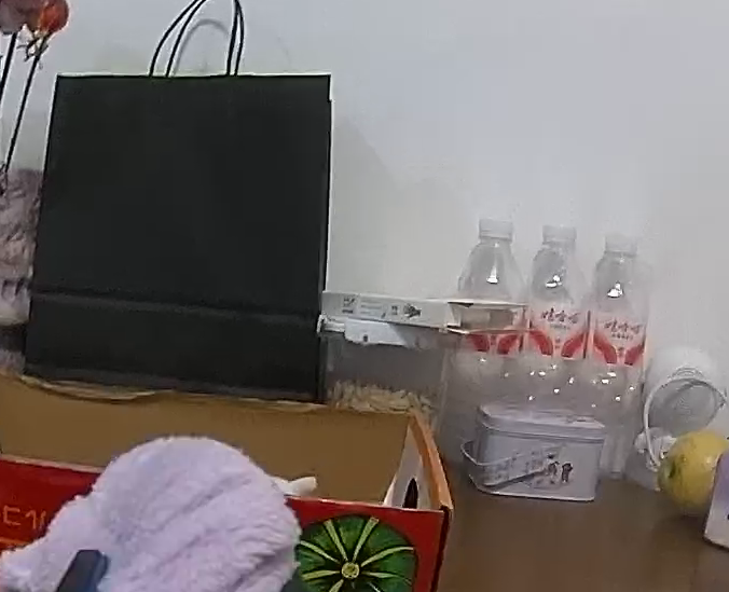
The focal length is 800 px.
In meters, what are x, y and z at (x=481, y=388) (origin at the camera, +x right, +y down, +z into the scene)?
(0.107, 0.081, 0.717)

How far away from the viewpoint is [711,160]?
30.21 inches

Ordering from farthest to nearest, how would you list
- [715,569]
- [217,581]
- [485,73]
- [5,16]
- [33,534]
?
[485,73] → [5,16] → [715,569] → [33,534] → [217,581]

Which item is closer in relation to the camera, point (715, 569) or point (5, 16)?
point (715, 569)

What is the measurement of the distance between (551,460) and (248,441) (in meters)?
0.255

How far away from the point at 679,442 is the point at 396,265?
0.313m

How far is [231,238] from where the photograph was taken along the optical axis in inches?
25.97

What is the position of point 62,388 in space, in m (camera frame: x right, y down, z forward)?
(-0.217, 0.066, 0.547)

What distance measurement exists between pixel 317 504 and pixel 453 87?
0.543m

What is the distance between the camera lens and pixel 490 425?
0.643 metres

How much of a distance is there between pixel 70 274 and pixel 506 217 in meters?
0.411

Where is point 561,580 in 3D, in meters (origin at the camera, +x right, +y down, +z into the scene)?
(0.124, 0.165, 0.453)

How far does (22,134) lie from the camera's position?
0.775m

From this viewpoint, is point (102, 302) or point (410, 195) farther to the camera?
point (410, 195)

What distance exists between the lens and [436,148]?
30.33 inches

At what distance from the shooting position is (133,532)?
0.405ft

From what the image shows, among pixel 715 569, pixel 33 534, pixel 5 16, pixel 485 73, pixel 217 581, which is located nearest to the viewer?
pixel 217 581

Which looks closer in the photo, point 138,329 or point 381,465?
point 381,465

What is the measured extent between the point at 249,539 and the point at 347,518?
0.212m

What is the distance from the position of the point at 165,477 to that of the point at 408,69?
2.271 ft

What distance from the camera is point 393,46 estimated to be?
769 millimetres

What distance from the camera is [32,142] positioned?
30.73 inches

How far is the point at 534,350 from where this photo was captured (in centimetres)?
72.4
